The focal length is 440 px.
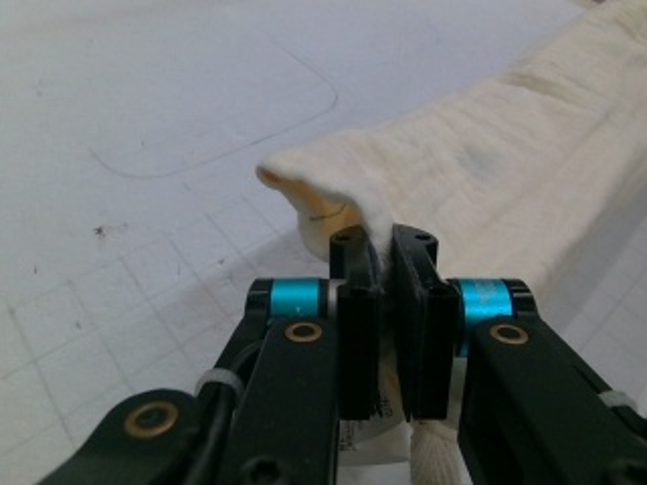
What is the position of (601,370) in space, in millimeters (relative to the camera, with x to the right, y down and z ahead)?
(109, 51, 168)

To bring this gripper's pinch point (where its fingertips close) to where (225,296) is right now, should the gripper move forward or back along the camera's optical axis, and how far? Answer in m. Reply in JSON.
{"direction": "forward", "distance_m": 0.059}

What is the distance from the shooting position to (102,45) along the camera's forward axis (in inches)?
11.04

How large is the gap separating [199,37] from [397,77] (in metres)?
0.138

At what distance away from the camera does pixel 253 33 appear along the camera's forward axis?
313mm

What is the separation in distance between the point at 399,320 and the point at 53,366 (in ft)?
0.400

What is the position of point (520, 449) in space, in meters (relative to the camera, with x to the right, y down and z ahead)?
(0.025, 0.026, 0.054)

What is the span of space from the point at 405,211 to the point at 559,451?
0.089 metres

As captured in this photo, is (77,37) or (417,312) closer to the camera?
(417,312)

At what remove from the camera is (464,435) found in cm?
7.4

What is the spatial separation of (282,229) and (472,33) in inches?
10.74

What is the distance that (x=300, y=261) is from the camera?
18.6cm

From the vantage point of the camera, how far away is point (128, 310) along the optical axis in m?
0.163

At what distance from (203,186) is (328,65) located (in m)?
0.141

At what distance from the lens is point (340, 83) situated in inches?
11.14

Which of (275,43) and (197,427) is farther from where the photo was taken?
(275,43)

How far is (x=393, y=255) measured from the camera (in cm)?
9.9

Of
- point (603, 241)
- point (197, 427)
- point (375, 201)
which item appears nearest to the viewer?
point (197, 427)

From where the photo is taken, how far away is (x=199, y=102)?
25.2cm

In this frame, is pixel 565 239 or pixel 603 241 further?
pixel 603 241

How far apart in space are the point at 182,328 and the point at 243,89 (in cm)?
16.1

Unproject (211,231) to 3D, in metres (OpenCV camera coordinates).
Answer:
(-0.049, -0.005, 0.192)

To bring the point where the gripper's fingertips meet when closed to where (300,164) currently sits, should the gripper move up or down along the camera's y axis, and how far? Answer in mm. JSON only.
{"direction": "up", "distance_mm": 28}

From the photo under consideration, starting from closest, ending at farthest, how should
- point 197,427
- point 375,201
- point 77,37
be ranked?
point 197,427, point 375,201, point 77,37

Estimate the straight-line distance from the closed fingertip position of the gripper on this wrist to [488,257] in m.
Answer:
0.037

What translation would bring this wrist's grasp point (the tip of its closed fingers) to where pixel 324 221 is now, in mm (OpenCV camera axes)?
(-13, -13, 9)

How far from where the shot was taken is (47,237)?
0.592 ft
